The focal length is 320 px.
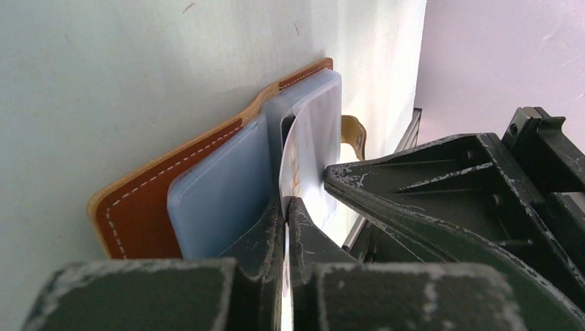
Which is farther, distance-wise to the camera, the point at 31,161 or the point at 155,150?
the point at 155,150

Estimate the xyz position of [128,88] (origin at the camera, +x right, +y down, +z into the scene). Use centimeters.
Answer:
(-4.5, -2.1, 8.6)

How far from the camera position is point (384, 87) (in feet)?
1.083

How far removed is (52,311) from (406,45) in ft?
1.381

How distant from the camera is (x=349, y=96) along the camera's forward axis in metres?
0.242

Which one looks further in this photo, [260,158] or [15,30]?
[260,158]

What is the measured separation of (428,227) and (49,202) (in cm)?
13.5

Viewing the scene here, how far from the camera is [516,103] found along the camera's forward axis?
0.518 metres

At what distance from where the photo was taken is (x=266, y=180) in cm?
13.5

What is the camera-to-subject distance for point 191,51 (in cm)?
10.2

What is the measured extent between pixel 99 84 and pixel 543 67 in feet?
1.959

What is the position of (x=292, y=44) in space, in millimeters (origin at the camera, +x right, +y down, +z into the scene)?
(0, -59, 154)

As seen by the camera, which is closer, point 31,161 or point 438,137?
point 31,161

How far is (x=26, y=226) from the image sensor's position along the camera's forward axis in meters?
0.071

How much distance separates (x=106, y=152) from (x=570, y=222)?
15.2 centimetres

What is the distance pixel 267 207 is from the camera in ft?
0.424

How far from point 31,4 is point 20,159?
0.106 ft

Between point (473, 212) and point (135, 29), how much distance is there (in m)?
0.151

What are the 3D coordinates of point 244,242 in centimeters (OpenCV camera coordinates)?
(-1.4, 2.2, 9.0)

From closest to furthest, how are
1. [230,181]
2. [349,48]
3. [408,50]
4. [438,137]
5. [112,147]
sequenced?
[112,147], [230,181], [349,48], [408,50], [438,137]

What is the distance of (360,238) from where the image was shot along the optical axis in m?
0.347

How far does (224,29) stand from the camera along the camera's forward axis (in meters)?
0.113

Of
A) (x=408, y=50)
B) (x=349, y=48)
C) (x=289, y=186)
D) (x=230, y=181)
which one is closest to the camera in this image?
(x=230, y=181)
